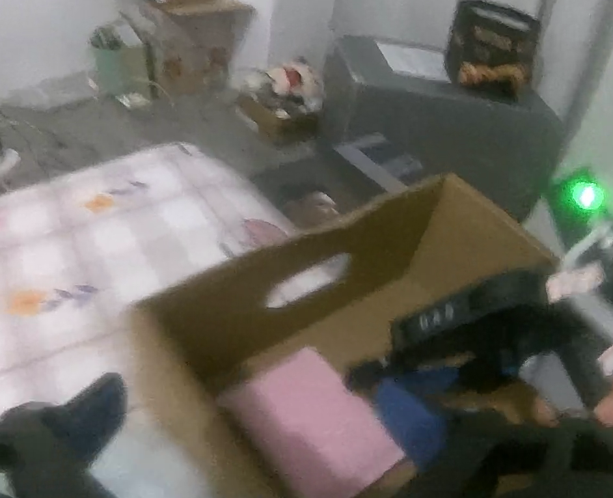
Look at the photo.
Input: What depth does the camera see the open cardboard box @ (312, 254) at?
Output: It's roughly 333 mm from the lens.
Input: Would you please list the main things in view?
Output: Cardboard boxes, a pink block, a checked cloth, a grey cabinet, a green light, gripper fingers
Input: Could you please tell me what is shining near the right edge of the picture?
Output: A green light
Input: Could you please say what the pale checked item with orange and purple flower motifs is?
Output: A patterned cloth
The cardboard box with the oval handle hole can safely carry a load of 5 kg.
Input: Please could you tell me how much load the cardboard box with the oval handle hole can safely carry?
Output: It can safely carry a load of 5 kg.
